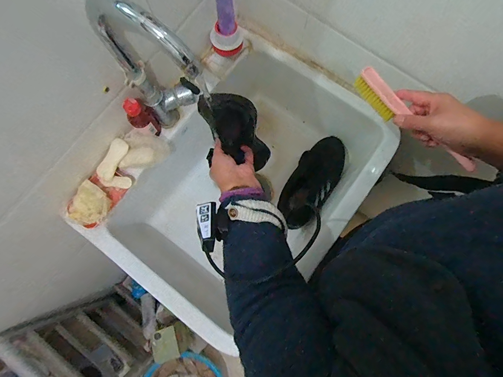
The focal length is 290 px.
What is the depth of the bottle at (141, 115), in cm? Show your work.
Opposite edges: (123, 101), (160, 133)
Real size parallel to the image plane ≈ 9.6 cm
Apparent size = √((160 − 123)² + (133 − 101)²) = 49 px
Distance from the camera = focal length × real size / apparent size = 290 × 9.6 / 49 = 56.8 cm
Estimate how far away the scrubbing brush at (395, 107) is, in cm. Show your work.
Opposite edges: (361, 70), (470, 171)
Real size parallel to the image plane ≈ 23.8 cm
Apparent size = √((470 − 361)² + (171 − 70)²) = 149 px
Distance from the camera = focal length × real size / apparent size = 290 × 23.8 / 149 = 46.3 cm
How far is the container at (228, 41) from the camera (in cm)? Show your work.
Opposite edges: (217, 21), (217, 53)
Real size parallel to the image plane ≈ 7.2 cm
Apparent size = 53 − 21 = 32 px
Distance from the camera = focal length × real size / apparent size = 290 × 7.2 / 32 = 65.2 cm
